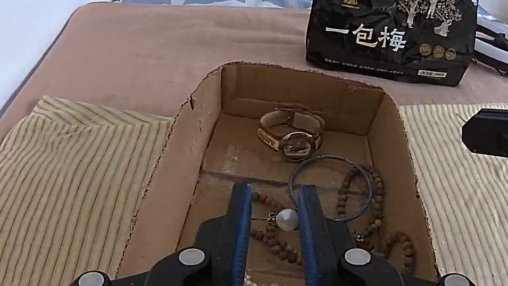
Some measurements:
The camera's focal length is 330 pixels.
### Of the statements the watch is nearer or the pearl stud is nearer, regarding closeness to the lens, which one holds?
the pearl stud is nearer

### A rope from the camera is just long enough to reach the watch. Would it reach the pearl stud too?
yes

